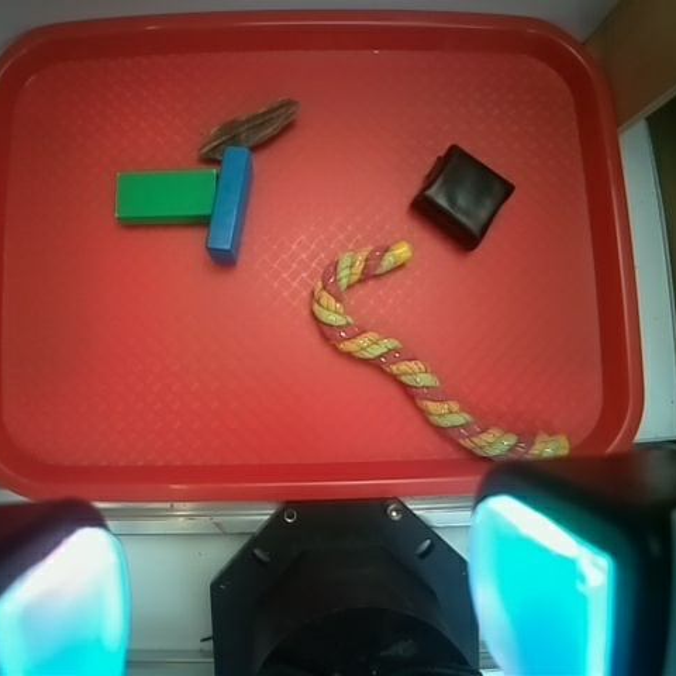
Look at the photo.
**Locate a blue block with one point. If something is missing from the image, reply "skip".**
x=228, y=204

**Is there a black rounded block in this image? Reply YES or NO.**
YES

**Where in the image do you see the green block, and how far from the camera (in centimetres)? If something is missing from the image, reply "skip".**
x=165, y=195, 27 centimeters

